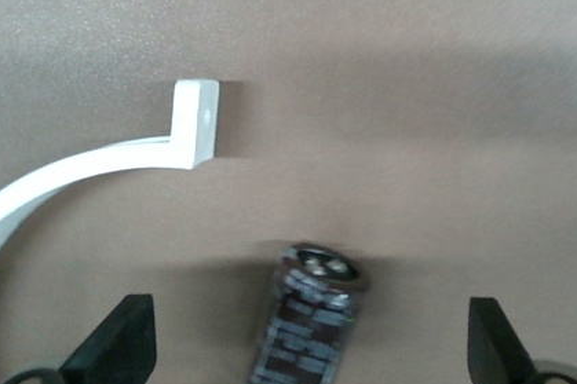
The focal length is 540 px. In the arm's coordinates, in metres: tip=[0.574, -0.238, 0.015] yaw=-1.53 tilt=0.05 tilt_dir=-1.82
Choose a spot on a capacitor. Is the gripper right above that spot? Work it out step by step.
Capacitor: at (320, 286)
Where the gripper would land: (310, 326)
Error right in the image ≈ 0.003 m
Error up in the image ≈ 0.016 m
Image right, in the arm's axes = (cos(yaw), sin(yaw)) = (cos(-1.53), sin(-1.53)) = (0.041, -0.999)
Image up, in the arm's axes = (-sin(yaw), cos(yaw)) = (0.999, 0.041)
Move = error right * image right + error up * image up = 0.003 * (0.041, -0.999) + 0.016 * (0.999, 0.041) = (0.016, -0.002) m
Goal = tip + move = (0.574, -0.238) + (0.016, -0.002) = (0.590, -0.240) m
Length of the move = sqrt(0.016^2 + (-0.002)^2) = 0.016 m
Lined up (within 0.02 m)? 0.016 < 0.02, so yes
